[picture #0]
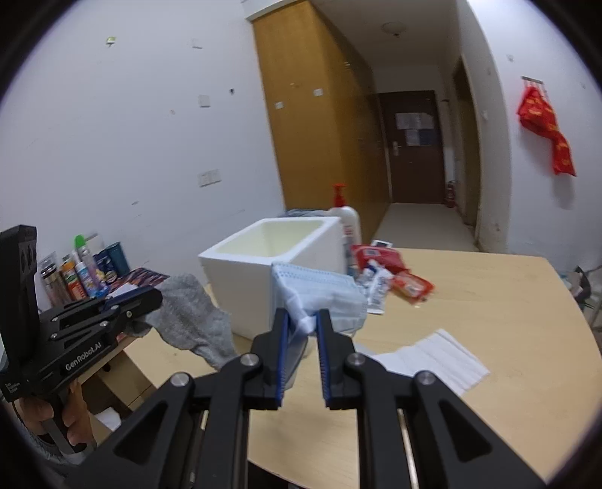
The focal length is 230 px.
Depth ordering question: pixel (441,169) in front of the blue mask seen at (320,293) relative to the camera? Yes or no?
no
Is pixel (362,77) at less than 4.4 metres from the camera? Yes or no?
yes
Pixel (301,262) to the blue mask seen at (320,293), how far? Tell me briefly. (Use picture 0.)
Somewhere around 0.16 metres.
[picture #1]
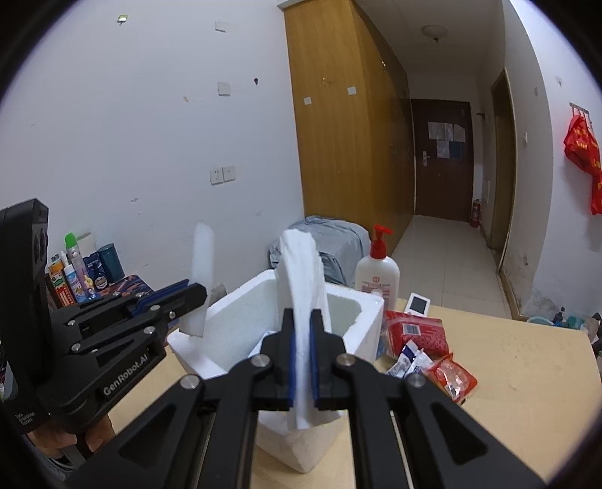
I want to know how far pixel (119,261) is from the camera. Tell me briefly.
About 0.73 metres.
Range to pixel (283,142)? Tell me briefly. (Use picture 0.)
Roughly 1.77 metres.
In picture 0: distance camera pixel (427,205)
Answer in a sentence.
The depth is 3.53 metres.
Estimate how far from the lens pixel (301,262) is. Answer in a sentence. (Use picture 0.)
The depth is 0.29 metres.
